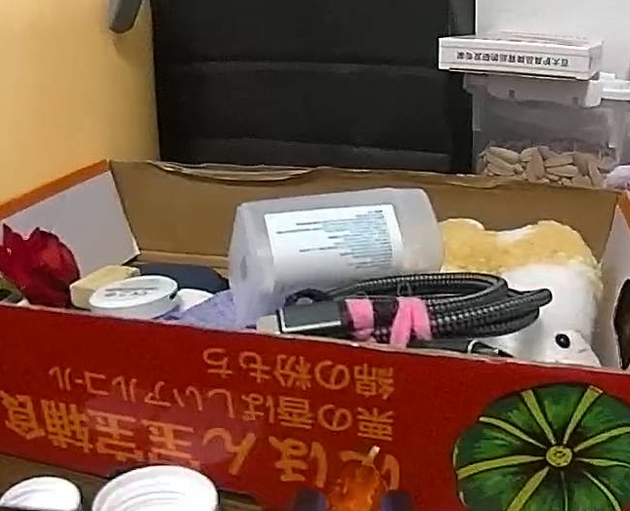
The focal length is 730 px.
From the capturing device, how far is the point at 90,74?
1.491ft

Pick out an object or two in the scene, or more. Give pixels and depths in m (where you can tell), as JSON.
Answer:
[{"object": "small orange dried flower", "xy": [355, 500]}, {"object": "larger cap", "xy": [154, 506], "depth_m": 0.218}, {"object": "small cap", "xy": [42, 495]}, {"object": "red cardboard box", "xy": [273, 412], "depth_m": 0.218}]

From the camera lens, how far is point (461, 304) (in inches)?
9.19

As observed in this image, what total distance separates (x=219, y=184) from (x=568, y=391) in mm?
304

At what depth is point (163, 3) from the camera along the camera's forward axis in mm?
570

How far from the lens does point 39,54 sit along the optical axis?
44.0 cm

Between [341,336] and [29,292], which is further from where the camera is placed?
[29,292]

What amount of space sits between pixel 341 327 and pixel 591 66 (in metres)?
0.292

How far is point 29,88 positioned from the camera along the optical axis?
0.447 m

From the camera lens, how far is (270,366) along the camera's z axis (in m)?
0.212

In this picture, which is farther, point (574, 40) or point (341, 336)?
point (574, 40)

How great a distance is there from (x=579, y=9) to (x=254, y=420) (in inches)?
18.99

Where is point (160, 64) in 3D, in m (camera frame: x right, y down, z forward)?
(-0.128, -0.160, 0.583)

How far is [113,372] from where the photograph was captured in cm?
23.1

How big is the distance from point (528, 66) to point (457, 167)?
0.110m

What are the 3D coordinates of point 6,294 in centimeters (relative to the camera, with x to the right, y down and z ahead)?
(-16.1, 1.8, 35.5)

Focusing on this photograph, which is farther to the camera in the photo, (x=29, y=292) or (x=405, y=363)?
(x=29, y=292)

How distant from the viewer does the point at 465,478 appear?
20.7cm
